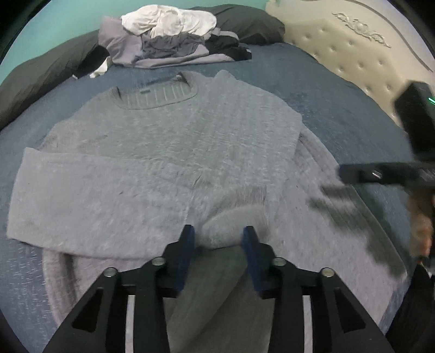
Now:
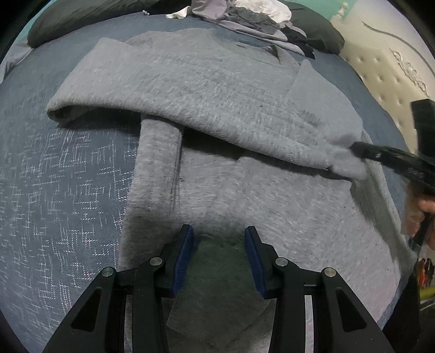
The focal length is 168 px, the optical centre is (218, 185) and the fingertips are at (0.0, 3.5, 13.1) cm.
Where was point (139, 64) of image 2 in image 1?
[43, 178]
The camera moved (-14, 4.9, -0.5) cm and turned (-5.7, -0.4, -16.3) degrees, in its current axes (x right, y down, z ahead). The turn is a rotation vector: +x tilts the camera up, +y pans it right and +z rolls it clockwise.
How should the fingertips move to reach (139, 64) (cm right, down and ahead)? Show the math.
Same point in image 1: (43, 178)
Lens distortion: too large to triangulate
Estimated depth ~ 13.7 cm
Right of the camera ~ -9.0 cm
Down from the camera ~ -13.7 cm
Offset = (right, down, depth) - fingertips = (-9.0, -13.7, 13.7) - (0.0, 3.5, 13.1) = (-9.0, -17.2, 0.6) cm
Would closing now pinch that exact spot? no
